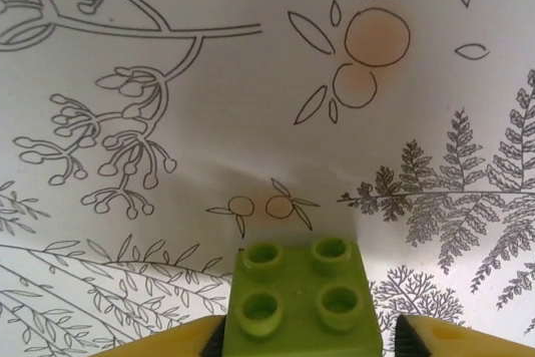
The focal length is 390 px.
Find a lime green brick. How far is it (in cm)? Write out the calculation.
Location: (303, 342)
Edge pixels: (225, 329), (375, 316)
Apparent size = sqrt((375 - 225)^2 + (329 - 316)^2) = 151 px
Physical size ≈ 3.1 cm
Distance = focal length * physical size / apparent size = 390 * 3.1 / 151 = 8.0 cm
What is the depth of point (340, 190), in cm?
9.3
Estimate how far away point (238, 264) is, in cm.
9.5
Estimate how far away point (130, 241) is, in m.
0.097
